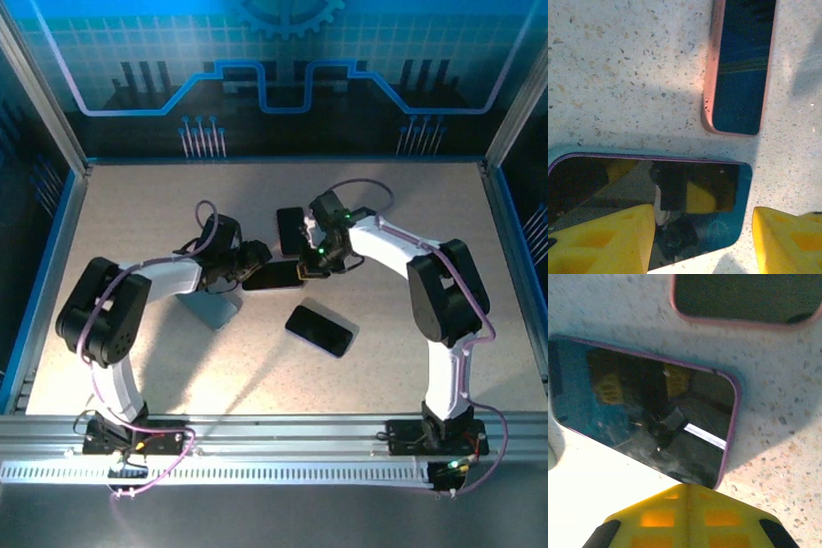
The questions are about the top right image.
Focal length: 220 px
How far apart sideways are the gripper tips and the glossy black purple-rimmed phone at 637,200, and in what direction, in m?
left by 0.04 m
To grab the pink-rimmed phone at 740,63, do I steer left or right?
right
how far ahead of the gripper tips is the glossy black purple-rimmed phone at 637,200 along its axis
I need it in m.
0.03 m
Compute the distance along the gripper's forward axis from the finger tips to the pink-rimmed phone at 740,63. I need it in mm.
122 mm
